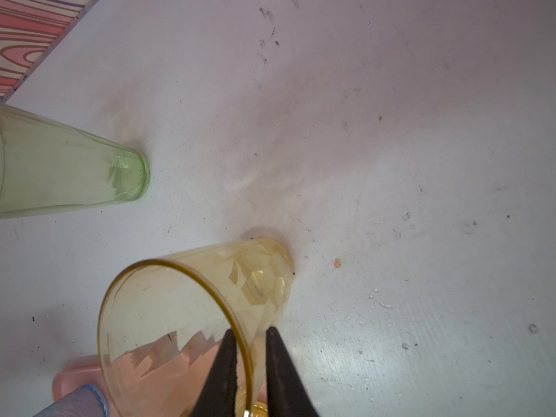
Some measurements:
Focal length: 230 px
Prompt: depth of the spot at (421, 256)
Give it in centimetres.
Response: 19.6

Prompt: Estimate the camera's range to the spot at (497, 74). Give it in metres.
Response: 0.181

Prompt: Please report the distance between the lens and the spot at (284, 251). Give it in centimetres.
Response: 22.4

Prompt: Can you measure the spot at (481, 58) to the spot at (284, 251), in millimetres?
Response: 195

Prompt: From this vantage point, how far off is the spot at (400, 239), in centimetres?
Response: 19.9

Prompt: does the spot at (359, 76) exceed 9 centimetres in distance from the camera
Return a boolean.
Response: True

